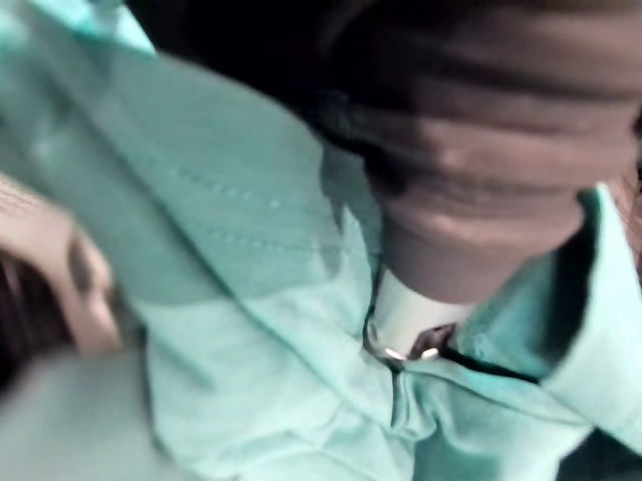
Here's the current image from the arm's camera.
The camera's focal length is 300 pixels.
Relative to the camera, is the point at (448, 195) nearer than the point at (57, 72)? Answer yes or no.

Yes.

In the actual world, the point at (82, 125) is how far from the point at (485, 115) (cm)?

Roughly 11.4 cm.

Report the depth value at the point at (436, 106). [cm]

The depth is 6.1 cm.

